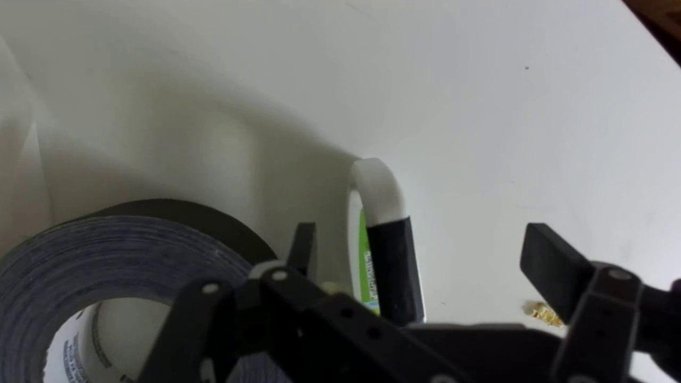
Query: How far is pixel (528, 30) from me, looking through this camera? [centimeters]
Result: 23.0 centimeters
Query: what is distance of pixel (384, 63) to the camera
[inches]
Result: 8.9 inches
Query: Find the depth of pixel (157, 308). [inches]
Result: 8.9 inches
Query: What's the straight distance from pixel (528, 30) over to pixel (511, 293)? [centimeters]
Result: 16.2 centimeters
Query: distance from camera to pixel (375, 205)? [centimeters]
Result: 17.0 centimeters
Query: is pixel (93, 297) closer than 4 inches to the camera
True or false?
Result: false
